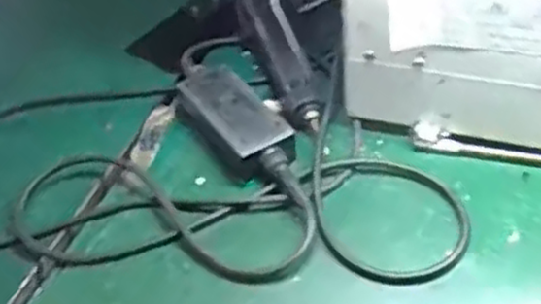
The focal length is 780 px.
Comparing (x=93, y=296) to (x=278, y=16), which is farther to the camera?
(x=278, y=16)

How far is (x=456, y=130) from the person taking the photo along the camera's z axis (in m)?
0.625

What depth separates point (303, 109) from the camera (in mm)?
644

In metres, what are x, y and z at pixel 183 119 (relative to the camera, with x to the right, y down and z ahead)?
(-0.074, -0.027, 0.669)

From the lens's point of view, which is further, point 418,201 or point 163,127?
point 163,127

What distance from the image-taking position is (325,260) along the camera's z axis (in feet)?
1.822

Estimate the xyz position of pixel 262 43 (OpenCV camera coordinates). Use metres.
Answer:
(-0.007, -0.098, 0.703)

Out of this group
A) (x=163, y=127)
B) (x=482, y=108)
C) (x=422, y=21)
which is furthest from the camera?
(x=163, y=127)

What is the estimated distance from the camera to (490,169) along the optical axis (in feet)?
1.975

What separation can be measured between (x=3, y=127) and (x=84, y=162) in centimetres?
10.7

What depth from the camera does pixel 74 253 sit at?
595mm

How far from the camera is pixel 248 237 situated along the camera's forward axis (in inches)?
22.70

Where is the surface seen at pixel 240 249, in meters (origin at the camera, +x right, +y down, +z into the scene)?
(-0.022, 0.071, 0.568)

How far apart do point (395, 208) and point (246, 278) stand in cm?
12.5

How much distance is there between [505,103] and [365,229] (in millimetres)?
148

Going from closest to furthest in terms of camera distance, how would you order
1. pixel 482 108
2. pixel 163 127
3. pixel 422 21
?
pixel 422 21 < pixel 482 108 < pixel 163 127

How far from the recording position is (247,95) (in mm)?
652

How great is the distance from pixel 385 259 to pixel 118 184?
0.225 metres

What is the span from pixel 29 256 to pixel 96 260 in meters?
0.056

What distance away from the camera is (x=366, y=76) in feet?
1.985

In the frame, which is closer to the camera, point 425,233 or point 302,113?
point 425,233

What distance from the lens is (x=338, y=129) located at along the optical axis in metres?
0.639

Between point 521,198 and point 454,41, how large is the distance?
0.133 metres
